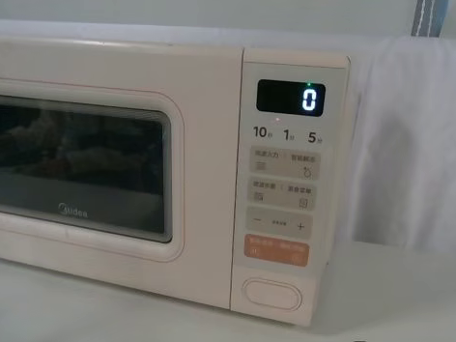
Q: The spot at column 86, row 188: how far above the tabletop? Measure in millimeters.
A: 111
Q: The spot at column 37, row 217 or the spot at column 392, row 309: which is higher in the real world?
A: spot at column 37, row 217
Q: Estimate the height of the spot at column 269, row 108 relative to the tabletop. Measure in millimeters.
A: 207
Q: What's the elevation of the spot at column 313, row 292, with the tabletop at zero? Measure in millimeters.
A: 53
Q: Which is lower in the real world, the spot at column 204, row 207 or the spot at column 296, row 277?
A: spot at column 296, row 277
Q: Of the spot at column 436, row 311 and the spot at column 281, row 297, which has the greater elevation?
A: spot at column 281, row 297
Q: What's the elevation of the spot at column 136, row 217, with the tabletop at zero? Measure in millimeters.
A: 90
